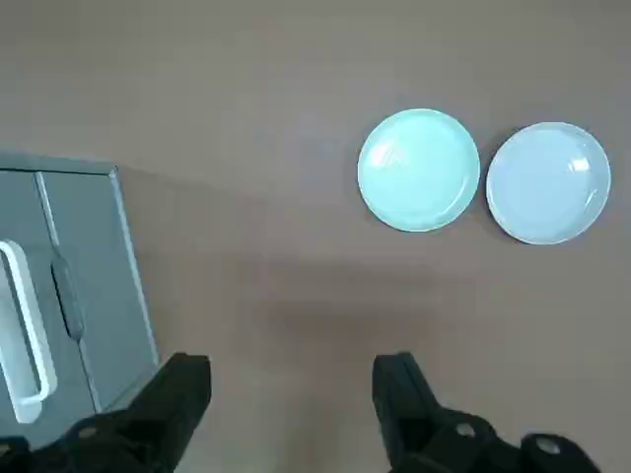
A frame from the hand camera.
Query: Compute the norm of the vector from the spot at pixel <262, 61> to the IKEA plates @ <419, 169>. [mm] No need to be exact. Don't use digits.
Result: Two hundred ninety-three millimetres.
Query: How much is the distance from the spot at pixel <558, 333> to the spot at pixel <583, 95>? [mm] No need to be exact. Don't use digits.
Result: Three hundred seventy-five millimetres.
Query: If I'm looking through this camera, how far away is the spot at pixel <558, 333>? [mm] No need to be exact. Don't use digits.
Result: Six hundred nineteen millimetres.
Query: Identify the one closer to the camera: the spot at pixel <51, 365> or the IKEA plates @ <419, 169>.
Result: The spot at pixel <51, 365>.
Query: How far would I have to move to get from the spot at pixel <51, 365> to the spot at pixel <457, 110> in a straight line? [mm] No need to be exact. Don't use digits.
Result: Six hundred twenty millimetres.
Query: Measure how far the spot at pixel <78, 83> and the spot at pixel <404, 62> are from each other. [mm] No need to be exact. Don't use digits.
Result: Five hundred nine millimetres.
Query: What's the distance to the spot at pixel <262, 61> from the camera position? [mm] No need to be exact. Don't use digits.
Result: Five hundred eighty-one millimetres.
